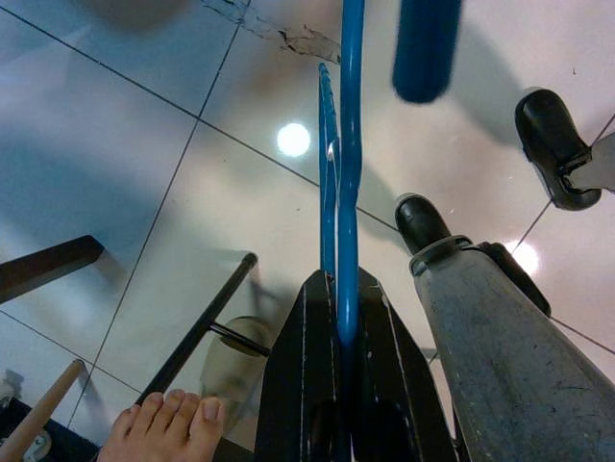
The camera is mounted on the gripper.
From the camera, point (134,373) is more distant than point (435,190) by 214 mm.
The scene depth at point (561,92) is 610 mm.
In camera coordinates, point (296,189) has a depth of 699 mm.
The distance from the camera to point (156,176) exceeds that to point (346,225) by 656 mm.
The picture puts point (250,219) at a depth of 729 mm.
